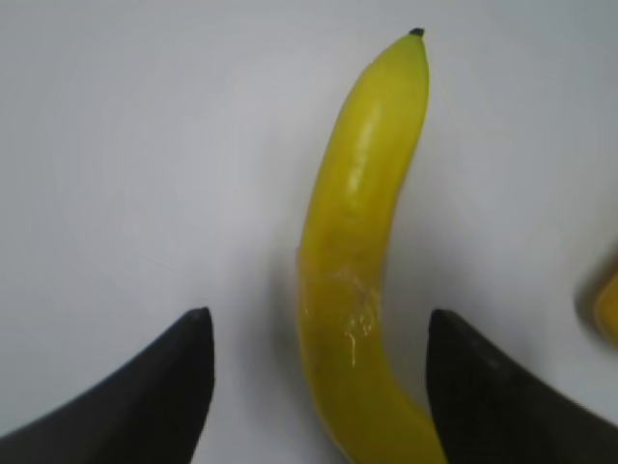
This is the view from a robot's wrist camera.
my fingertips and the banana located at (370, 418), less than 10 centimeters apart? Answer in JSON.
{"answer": true}
